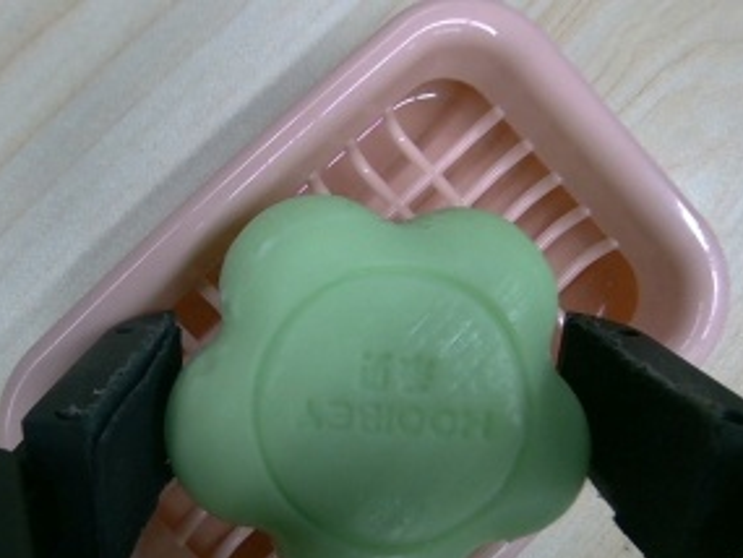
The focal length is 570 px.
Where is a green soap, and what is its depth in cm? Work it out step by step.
Pixel: (376, 426)
Edges: (226, 255), (543, 522)
Size in the image = sqrt((543 - 226)**2 + (522 - 255)**2) = 414 px
True size ~ 5.2 cm
Depth = focal length * true size / size in the image = 570 * 5.2 / 414 = 7.2 cm
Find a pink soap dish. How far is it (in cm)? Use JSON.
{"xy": [454, 118], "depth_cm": 12.3}
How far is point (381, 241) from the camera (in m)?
0.069
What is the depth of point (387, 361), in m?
0.066
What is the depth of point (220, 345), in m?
0.069
